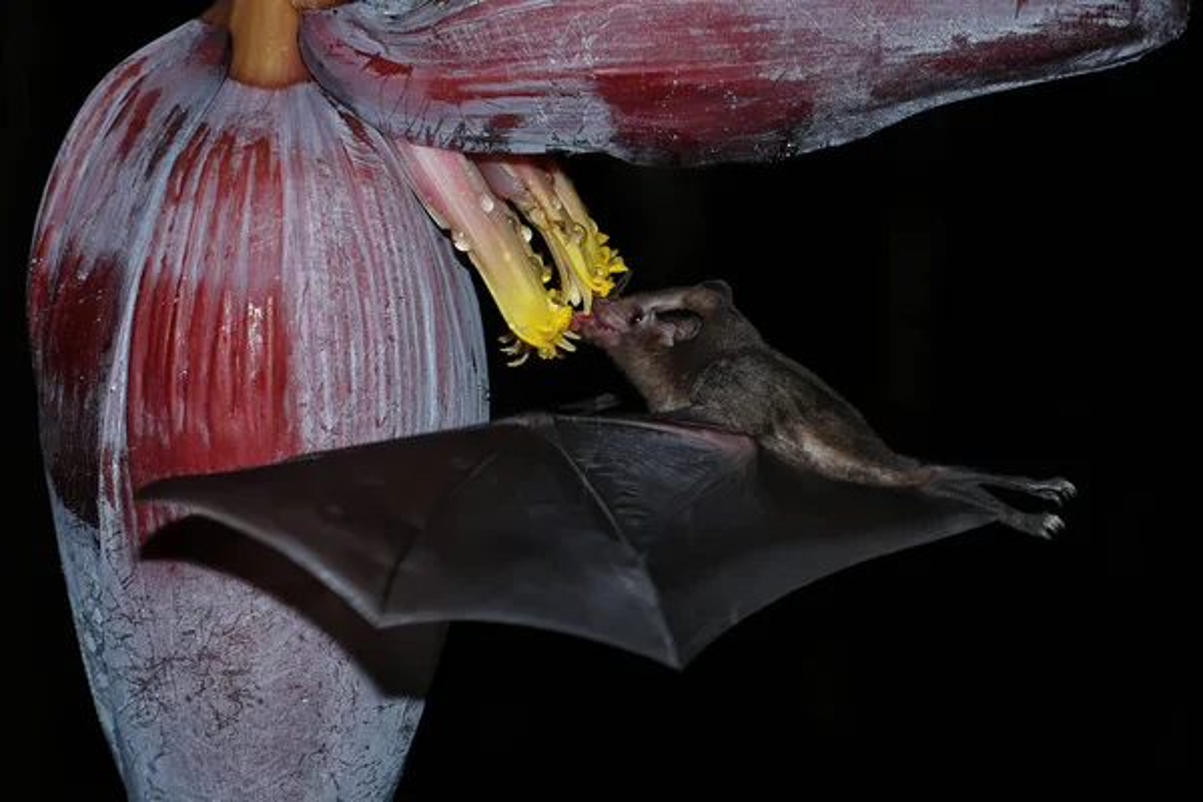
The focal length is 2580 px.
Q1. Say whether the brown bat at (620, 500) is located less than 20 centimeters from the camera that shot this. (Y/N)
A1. N

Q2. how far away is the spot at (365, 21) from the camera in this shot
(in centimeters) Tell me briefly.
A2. Seen from the camera, the spot at (365, 21) lies at a depth of 37.2 centimeters.

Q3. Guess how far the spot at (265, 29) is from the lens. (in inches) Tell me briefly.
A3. The z-distance from the camera to the spot at (265, 29) is 15.0 inches.

